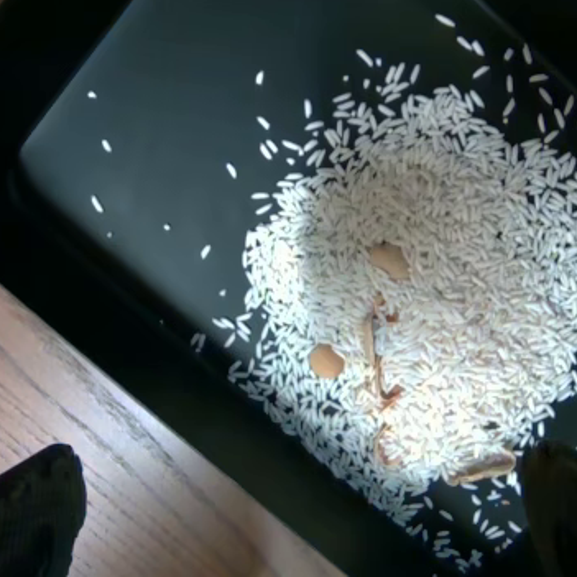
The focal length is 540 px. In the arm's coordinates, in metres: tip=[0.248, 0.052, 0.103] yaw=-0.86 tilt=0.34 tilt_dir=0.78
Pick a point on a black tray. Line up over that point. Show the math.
Black tray: at (109, 275)
Going straight down, the gripper lands at: (303, 336)
Gap right in the image: about -0.075 m
Gap up in the image: about 0.023 m
Image right, in the arm's axes = (cos(yaw), sin(yaw)) = (cos(-0.86), sin(-0.86)) = (0.652, -0.758)
Image up, in the arm's axes = (-sin(yaw), cos(yaw)) = (0.758, 0.652)
Move = gap right * image right + gap up * image up = -0.075 * (0.652, -0.758) + 0.023 * (0.758, 0.652) = (-0.031, 0.072) m
Goal = tip + move = (0.248, 0.052) + (-0.031, 0.072) = (0.217, 0.124) m
Length of the move = sqrt((-0.031)^2 + 0.072^2) = 0.078 m
Lined up to begin with (within 0.02 m)? 0.078 >= 0.02, so no
